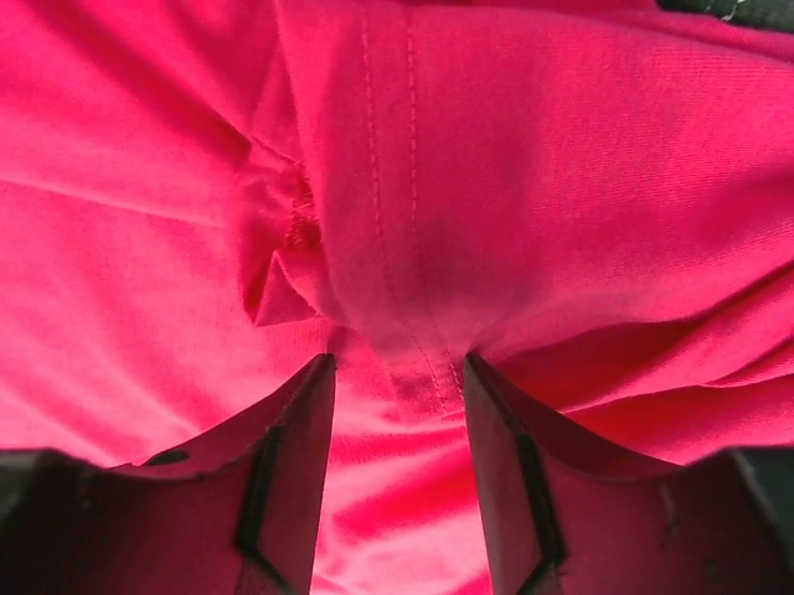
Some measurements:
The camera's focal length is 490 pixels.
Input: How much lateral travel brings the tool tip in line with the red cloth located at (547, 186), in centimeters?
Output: right by 2.9 cm
